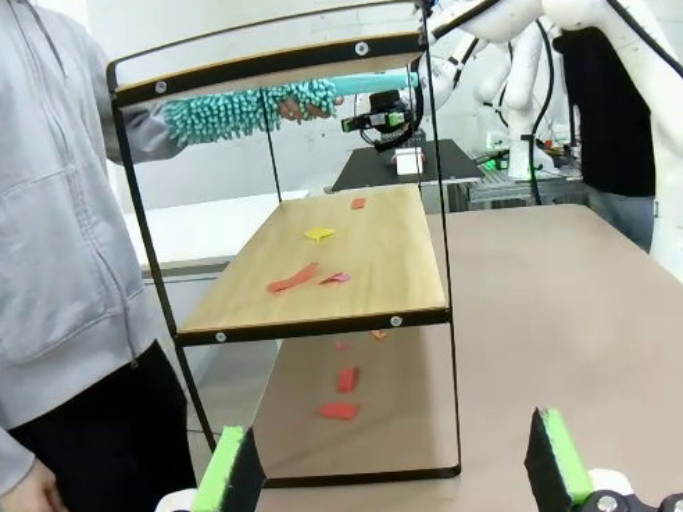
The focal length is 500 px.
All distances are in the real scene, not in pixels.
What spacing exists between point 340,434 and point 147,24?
7.767ft

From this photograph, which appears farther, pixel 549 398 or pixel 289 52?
pixel 549 398

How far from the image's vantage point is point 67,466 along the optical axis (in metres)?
0.518

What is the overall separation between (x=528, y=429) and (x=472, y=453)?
60 millimetres

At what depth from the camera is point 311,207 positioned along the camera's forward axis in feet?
2.172

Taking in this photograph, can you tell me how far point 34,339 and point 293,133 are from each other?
3.184 m

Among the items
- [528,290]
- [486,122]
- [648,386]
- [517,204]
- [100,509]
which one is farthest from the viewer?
[486,122]

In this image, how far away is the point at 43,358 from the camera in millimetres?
474

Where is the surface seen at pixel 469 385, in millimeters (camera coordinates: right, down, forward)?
(136, 136, 510)

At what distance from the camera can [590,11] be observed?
2.552ft

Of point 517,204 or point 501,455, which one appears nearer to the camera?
point 501,455

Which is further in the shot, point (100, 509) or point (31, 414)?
point (100, 509)

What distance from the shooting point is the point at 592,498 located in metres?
0.088

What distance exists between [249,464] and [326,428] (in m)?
0.368

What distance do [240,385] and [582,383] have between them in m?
1.920

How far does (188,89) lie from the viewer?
29.9 cm

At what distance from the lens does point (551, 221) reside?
0.979m

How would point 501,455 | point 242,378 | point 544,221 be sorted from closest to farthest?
point 501,455 → point 544,221 → point 242,378

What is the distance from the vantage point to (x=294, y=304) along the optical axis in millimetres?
375

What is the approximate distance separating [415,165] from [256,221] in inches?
41.03

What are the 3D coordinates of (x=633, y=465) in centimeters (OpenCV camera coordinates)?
(24.9, 17.6, 35.2)

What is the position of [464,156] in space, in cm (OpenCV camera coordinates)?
(57.8, -47.6, 230.1)

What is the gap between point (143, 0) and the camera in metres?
2.133
